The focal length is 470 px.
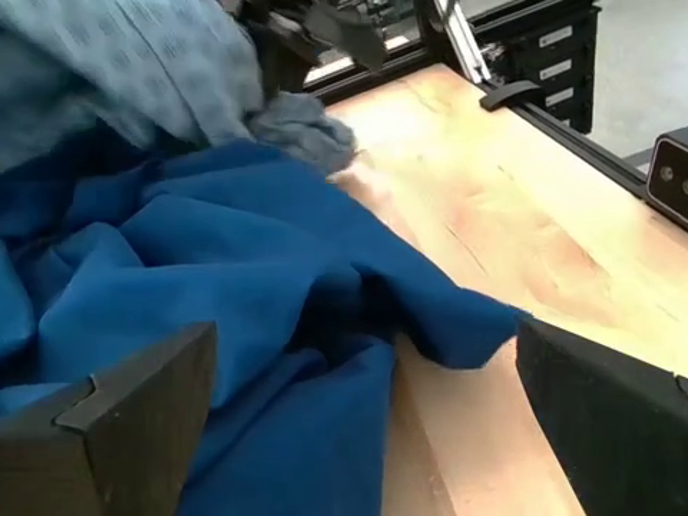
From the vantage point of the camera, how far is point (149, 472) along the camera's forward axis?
0.073 meters

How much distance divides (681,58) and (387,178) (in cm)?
242.0

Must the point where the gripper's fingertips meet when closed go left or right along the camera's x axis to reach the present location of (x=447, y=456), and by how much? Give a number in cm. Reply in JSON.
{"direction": "right", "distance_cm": 4.5}

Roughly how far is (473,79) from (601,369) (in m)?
0.532

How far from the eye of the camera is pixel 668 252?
0.281 m

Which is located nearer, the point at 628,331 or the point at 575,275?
the point at 628,331

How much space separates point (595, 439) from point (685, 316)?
21.4 cm

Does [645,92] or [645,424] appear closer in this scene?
[645,424]

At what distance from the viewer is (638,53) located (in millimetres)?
2308

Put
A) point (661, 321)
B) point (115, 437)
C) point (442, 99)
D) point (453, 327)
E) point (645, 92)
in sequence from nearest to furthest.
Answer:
1. point (115, 437)
2. point (453, 327)
3. point (661, 321)
4. point (442, 99)
5. point (645, 92)

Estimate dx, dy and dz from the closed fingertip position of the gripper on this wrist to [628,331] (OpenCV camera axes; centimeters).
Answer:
(14.5, 1.9, 14.1)

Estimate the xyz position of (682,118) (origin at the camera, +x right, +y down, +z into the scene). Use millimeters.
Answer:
(1302, -537, 1815)

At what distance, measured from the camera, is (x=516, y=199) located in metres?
0.364

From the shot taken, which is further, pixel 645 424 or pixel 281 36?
pixel 281 36

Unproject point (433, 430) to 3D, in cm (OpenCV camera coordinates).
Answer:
(4.6, 9.0, 24.2)

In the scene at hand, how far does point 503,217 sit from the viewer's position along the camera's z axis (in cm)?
35.4

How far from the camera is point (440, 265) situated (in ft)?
1.102

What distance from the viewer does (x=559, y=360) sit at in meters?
0.090

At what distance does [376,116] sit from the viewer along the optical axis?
56.1cm

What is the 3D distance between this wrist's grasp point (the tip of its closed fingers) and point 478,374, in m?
0.170

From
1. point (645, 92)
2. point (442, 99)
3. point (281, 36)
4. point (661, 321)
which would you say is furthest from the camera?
point (645, 92)

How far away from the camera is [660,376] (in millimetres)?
76

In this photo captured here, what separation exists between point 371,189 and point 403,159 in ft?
0.172

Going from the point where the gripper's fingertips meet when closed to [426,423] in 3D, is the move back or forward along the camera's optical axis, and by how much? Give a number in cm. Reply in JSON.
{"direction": "forward", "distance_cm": 13.7}

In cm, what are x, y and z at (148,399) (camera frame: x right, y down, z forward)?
(-3.1, 2.2, 7.1)

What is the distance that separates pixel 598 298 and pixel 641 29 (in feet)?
9.564

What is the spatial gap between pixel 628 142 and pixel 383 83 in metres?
1.579
